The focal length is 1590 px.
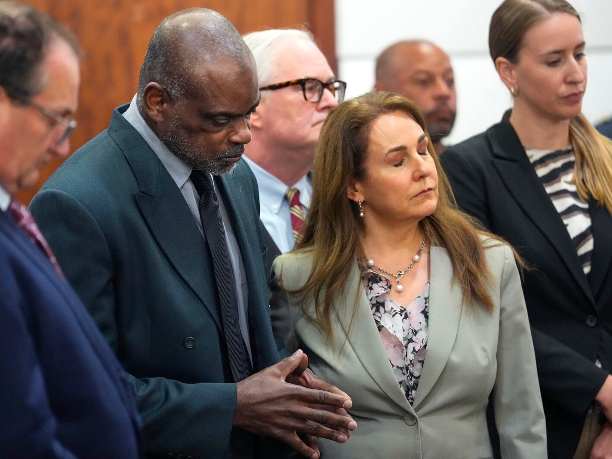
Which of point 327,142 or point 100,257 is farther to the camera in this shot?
point 327,142

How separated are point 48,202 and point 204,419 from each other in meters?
0.51

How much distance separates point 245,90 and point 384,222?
3.14 feet

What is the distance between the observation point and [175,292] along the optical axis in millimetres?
2999

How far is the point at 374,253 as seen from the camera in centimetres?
391

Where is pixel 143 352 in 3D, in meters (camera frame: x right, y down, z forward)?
(-0.30, 0.23, 2.98)

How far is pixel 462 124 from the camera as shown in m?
7.51

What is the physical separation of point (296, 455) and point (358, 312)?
36 cm

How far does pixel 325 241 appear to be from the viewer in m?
3.94

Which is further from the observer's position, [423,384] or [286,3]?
[286,3]

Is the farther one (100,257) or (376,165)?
(376,165)

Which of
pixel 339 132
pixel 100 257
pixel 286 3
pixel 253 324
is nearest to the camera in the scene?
pixel 100 257

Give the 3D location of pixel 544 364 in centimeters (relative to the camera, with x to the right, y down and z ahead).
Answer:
(60, 34, 402)

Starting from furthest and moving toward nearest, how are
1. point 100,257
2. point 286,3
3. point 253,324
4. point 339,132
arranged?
point 286,3
point 339,132
point 253,324
point 100,257

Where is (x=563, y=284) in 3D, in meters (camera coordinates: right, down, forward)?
(0.67, 0.14, 4.12)

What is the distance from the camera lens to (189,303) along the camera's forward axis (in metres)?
3.03

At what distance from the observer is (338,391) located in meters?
3.24

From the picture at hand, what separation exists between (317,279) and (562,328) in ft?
2.46

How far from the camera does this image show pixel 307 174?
5.00 m

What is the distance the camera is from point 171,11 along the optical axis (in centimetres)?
688

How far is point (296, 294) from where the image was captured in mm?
3836

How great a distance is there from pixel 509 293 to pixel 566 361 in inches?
13.3

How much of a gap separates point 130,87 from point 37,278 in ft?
16.6
